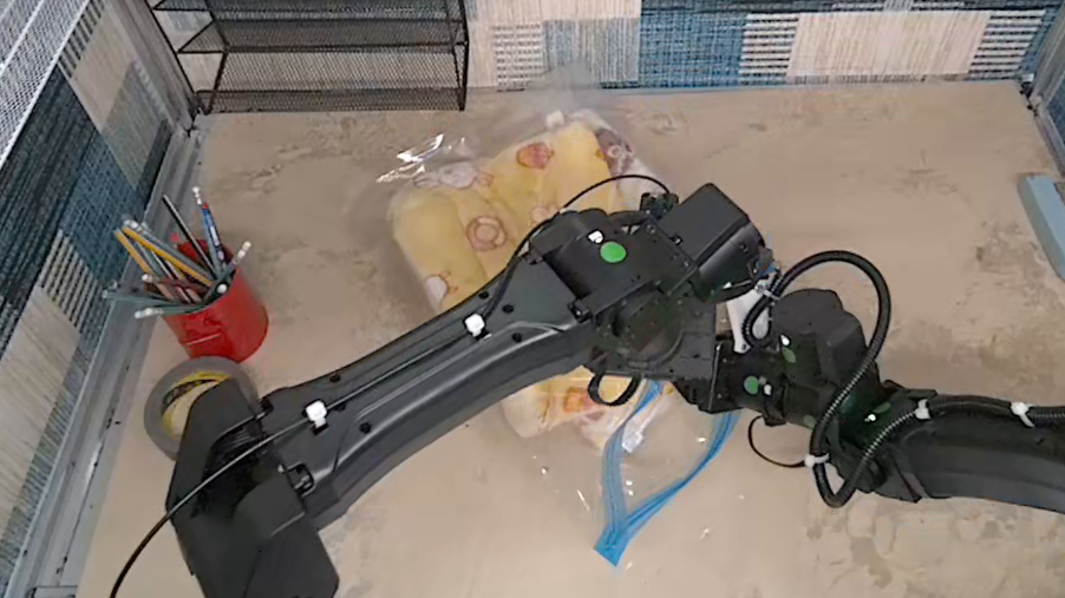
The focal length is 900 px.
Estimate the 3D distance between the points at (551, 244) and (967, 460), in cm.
31.6
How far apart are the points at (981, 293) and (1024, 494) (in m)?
0.50
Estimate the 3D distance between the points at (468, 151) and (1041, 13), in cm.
77.3
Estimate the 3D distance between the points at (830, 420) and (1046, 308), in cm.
46.5
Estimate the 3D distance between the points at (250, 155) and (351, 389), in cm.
79.6
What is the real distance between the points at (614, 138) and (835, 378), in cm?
47.7
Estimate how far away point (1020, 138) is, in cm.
118.9
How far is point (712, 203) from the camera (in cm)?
59.9
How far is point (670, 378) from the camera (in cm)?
68.8
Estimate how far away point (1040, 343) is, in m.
0.99
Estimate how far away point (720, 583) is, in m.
0.83
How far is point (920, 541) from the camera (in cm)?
86.0
